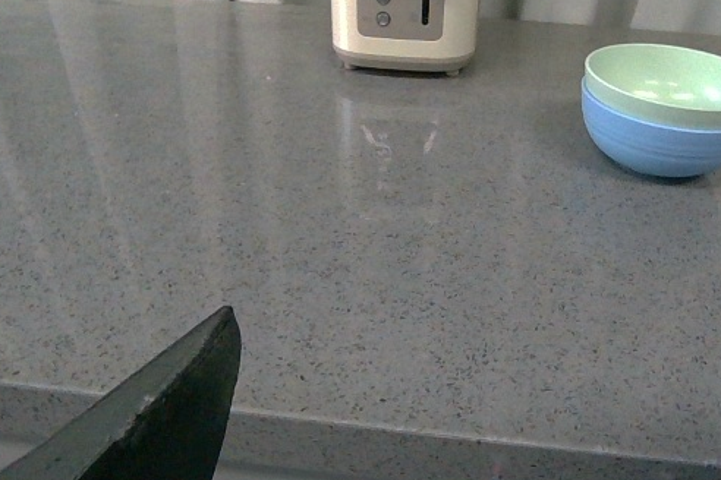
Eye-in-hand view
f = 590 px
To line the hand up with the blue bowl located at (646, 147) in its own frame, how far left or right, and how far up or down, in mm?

Go 150 mm right and 101 mm down.

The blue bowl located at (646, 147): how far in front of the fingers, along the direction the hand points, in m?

Roughly 0.302 m ahead of the tips.

